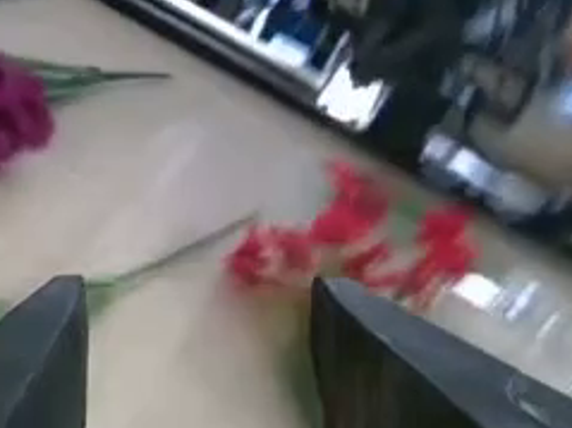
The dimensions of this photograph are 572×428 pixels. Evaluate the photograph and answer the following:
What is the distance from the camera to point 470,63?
1.877 ft

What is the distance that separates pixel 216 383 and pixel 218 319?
0.05 metres

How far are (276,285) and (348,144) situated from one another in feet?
1.11

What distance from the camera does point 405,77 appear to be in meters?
0.56

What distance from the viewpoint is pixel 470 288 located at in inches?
15.10

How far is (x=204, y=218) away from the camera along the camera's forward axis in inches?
19.37

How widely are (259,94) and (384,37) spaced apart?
0.21 m

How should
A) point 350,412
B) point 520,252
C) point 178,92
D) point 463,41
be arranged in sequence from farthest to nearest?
point 520,252 > point 178,92 > point 463,41 > point 350,412

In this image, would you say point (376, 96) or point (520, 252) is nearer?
point (520, 252)

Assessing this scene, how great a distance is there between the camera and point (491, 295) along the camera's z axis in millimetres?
379

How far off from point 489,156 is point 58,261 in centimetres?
51.5

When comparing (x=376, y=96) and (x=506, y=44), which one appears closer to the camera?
(x=506, y=44)

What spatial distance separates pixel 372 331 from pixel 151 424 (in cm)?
25.2

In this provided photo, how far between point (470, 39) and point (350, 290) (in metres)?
0.49

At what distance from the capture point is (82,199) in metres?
0.43

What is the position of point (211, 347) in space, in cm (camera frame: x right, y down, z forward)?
(-3.8, 6.6, 38.8)

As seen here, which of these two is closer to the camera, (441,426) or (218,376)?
(441,426)

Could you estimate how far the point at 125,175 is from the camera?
1.596 ft

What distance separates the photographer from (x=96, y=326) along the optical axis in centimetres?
35.3

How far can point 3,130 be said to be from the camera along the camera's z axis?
1.342ft

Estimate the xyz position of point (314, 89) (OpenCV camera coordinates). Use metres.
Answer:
(0.026, -0.127, 0.805)

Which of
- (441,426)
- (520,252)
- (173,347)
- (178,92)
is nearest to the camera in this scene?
(441,426)

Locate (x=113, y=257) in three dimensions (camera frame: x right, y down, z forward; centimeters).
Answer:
(-9.2, 2.3, 40.7)
